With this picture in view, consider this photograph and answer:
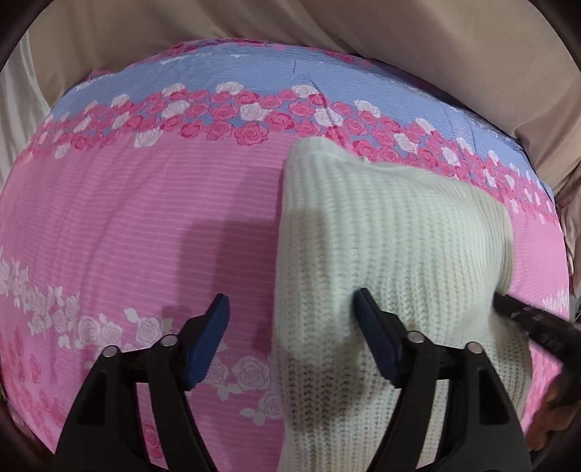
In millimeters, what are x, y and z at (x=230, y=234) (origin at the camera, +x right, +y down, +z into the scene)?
(-46, -3, 168)

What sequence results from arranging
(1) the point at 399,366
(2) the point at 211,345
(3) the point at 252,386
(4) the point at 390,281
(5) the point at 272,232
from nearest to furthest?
(1) the point at 399,366, (2) the point at 211,345, (4) the point at 390,281, (3) the point at 252,386, (5) the point at 272,232

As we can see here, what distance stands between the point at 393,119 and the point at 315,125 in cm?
12.7

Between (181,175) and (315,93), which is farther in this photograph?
(315,93)

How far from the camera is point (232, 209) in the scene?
0.580 ft

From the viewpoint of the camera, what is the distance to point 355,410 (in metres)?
0.085

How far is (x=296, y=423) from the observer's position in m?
0.084

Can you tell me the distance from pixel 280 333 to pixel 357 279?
0.046m

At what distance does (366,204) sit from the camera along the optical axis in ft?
0.391

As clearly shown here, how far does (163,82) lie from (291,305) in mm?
376

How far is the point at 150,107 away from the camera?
0.728 feet

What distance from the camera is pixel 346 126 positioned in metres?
0.236

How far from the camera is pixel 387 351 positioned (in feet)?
0.230

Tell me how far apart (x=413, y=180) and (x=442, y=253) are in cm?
6.1

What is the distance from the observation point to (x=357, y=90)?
27.8 cm

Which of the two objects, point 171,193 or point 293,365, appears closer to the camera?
point 293,365

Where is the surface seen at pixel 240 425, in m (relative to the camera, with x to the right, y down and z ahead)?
(-0.036, 0.134, 0.114)

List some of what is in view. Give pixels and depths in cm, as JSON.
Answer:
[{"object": "white knitted garment", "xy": [392, 254], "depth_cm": 11.1}, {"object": "pink rose-patterned bedspread", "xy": [145, 224], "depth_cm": 16.2}]
